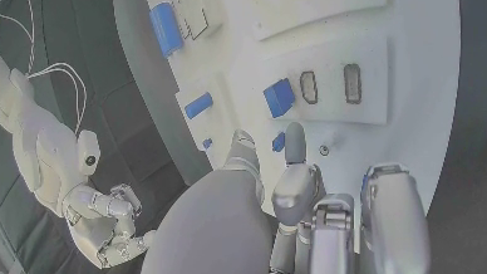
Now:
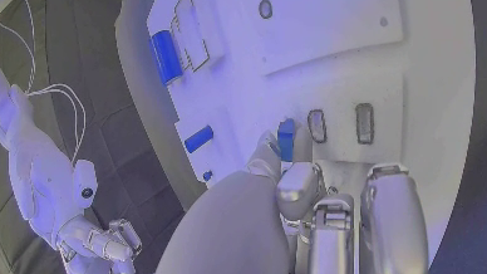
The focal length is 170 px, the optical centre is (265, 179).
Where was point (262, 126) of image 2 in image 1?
[258, 90]
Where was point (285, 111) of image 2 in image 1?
[279, 73]
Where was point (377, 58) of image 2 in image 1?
[364, 22]
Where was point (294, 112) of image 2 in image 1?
[288, 74]
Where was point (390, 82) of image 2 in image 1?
[376, 44]
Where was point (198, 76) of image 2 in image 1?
[198, 44]
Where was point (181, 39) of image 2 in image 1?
[181, 10]
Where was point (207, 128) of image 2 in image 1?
[206, 95]
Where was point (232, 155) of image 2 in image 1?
[230, 119]
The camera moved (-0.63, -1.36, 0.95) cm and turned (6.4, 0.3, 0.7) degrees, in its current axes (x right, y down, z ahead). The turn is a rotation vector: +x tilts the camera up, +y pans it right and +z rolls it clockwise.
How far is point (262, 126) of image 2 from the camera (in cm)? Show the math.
Match in image 1: (258, 90)
Lens distortion: too large to triangulate
Depth ≈ 17.1 cm
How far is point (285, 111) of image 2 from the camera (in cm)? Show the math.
Match in image 1: (279, 73)
Lens distortion: too large to triangulate
Depth ≈ 14.4 cm
